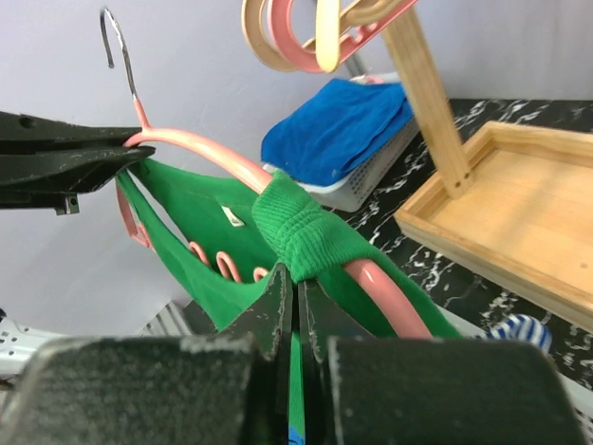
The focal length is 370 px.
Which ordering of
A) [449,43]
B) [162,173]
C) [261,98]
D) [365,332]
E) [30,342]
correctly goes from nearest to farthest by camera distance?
[365,332] < [162,173] < [30,342] < [449,43] < [261,98]

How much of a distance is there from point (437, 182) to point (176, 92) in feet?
1.746

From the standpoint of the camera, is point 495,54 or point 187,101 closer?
point 495,54

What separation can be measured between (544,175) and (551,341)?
10.29 inches

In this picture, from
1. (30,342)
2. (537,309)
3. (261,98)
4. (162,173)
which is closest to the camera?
(162,173)

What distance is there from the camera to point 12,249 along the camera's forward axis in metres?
0.682

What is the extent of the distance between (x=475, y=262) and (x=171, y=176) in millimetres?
396

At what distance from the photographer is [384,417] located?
0.031m

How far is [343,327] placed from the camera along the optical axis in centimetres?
8.5

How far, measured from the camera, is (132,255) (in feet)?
2.624

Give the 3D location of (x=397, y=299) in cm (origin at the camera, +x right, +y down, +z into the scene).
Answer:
(3.5, 2.6, 12.7)

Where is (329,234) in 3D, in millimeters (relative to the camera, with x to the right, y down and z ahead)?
(12, 5, 137)

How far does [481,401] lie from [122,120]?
0.800 m

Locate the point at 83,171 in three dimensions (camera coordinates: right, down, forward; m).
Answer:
(-0.163, -0.039, 0.283)

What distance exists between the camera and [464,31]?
2.207ft

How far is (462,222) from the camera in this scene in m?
0.568

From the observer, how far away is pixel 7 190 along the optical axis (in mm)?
262

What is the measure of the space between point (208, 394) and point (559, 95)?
0.798 metres

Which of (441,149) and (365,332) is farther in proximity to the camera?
(441,149)

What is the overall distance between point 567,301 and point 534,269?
47mm

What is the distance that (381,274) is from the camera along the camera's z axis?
0.434ft

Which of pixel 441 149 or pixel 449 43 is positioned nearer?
pixel 441 149

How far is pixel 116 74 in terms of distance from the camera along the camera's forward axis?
2.262 feet
